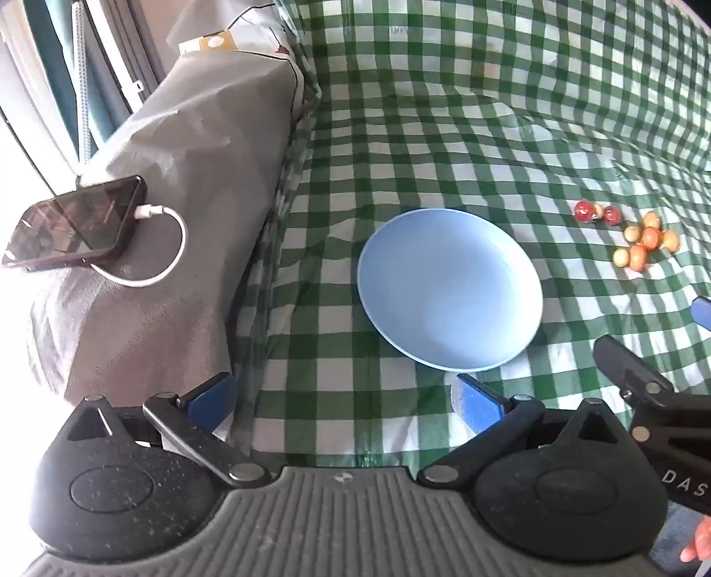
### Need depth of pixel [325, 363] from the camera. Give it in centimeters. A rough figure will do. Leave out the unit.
30

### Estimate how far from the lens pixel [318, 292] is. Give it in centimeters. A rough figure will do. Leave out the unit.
34

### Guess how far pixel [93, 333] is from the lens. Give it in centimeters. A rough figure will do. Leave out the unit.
17

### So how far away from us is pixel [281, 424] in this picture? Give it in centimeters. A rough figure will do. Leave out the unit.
27

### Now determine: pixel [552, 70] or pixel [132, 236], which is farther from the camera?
pixel [552, 70]

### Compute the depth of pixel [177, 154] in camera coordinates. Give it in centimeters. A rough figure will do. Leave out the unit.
25

